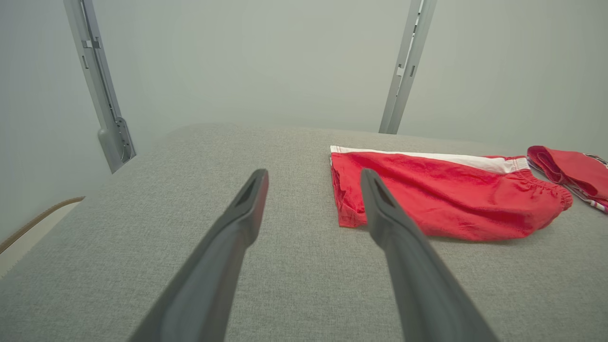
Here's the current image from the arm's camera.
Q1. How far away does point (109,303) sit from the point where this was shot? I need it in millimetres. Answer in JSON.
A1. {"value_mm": 196}

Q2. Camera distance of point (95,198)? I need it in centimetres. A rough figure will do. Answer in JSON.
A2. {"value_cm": 31}

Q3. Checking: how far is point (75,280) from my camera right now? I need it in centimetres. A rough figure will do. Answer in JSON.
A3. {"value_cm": 21}

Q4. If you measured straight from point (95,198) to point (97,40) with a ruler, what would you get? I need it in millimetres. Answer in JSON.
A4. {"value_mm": 700}

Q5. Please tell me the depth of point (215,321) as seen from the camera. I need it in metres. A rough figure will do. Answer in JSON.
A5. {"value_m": 0.06}

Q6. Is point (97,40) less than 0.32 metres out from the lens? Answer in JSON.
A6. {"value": false}

